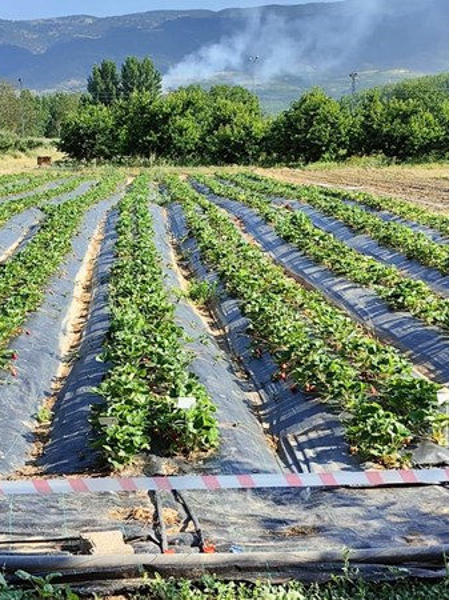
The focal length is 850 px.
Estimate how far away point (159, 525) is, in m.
4.910
